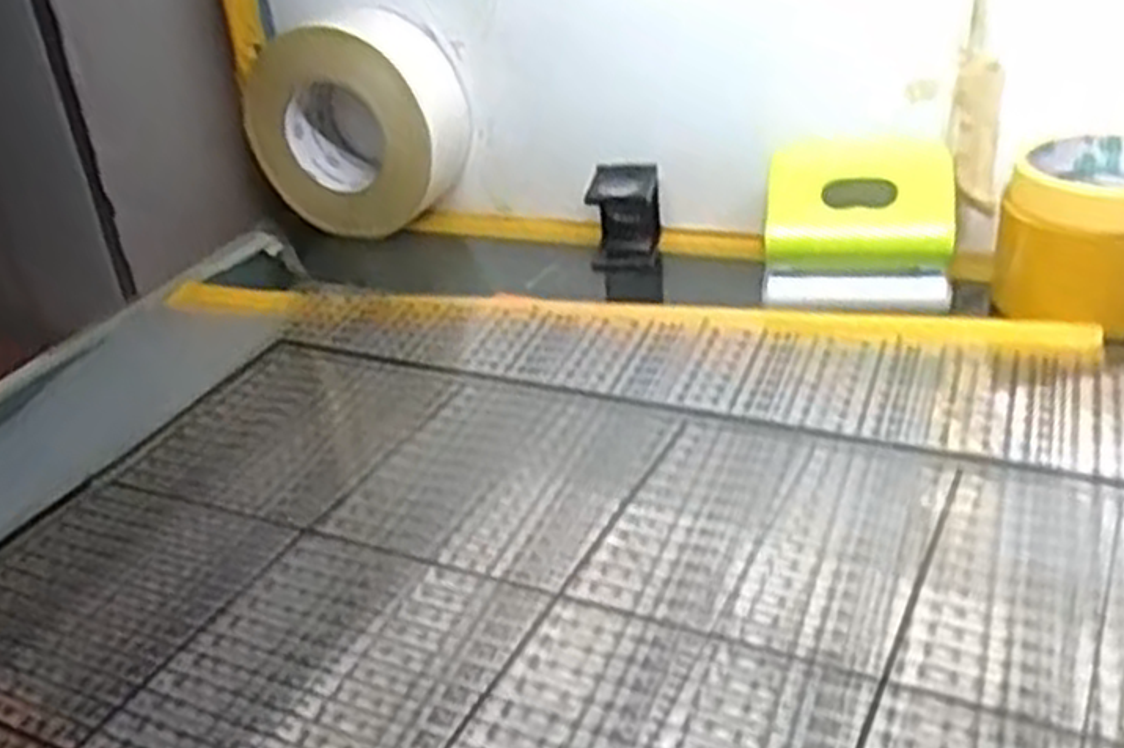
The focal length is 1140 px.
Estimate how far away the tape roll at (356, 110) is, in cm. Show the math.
Endpoints: (359, 8), (359, 238)
Physical size ≈ 15.7 cm
Size in the image = 238 - 8 = 230 px
Depth = focal length * physical size / size in the image = 1140 * 15.7 / 230 = 77.8 cm
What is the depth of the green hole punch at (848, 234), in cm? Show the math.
Endpoints: (763, 224), (958, 224)
Physical size ≈ 10.7 cm
Size in the image = 958 - 763 = 195 px
Depth = focal length * physical size / size in the image = 1140 * 10.7 / 195 = 62.6 cm
